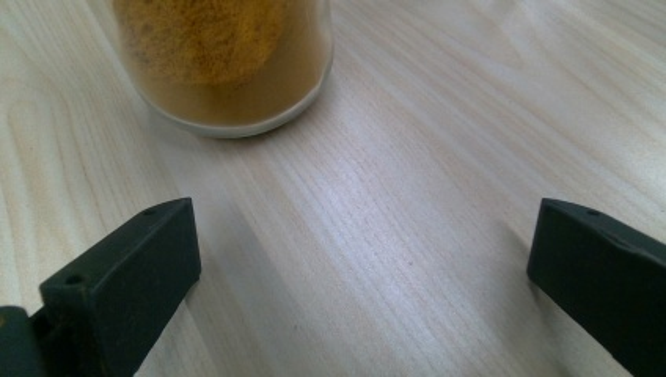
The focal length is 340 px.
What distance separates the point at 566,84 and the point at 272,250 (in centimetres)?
15.5

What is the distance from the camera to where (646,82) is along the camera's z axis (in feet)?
0.525

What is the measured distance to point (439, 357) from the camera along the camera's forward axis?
10.9 cm

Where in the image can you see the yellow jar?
(228, 54)

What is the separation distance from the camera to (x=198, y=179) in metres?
0.138

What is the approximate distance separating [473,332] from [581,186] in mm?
76

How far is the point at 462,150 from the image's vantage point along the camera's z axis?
0.472 feet

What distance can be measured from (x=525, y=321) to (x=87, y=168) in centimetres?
17.6

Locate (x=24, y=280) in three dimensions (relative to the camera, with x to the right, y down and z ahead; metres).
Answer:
(-0.109, 0.033, 0.120)

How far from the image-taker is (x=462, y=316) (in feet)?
0.375

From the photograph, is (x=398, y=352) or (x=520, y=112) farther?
(x=520, y=112)

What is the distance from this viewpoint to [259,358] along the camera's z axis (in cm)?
10.8

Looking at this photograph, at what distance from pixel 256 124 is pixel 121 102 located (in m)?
0.070

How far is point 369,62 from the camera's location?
166 mm

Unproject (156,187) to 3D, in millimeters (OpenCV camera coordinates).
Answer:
(-71, 0, 136)

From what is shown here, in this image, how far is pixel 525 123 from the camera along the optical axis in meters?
0.150
